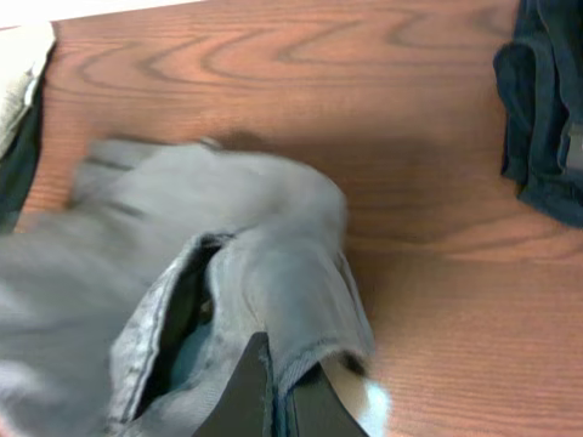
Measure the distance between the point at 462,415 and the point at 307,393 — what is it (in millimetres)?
354

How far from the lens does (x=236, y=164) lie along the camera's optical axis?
0.44m

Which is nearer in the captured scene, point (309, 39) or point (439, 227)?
point (439, 227)

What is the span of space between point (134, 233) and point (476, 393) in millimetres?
383

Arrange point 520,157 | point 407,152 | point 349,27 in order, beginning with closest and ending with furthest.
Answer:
point 520,157, point 407,152, point 349,27

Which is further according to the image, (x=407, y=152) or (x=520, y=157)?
(x=407, y=152)

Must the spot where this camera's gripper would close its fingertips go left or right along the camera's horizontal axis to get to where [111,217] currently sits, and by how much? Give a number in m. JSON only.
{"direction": "left", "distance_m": 0.213}

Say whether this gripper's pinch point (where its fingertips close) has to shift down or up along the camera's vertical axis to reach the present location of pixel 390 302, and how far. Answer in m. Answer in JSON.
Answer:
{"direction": "down", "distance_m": 0.048}

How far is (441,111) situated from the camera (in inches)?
16.83

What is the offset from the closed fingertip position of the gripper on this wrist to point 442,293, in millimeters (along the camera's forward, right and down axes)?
(286, 148, 37)

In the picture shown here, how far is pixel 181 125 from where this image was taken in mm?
499

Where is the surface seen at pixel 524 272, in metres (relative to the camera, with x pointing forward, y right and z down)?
(0.370, 0.213, 0.050)

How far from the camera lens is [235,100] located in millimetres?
491

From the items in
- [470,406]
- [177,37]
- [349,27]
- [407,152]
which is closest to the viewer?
[470,406]

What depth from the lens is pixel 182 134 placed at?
496 mm

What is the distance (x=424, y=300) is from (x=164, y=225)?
11.29 inches

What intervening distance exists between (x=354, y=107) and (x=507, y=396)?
1.053ft

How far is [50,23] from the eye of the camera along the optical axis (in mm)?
590

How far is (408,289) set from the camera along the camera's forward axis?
15.30 inches

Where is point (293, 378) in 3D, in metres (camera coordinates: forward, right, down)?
(0.070, 0.000, 0.028)

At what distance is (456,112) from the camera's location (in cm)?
42.4

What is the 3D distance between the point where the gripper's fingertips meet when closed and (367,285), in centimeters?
31.5

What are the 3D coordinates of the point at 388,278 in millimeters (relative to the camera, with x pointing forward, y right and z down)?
(395, 95, 60)

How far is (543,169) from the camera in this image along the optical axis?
370 mm

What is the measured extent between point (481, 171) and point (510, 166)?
2.6 cm

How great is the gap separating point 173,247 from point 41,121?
1.051 feet
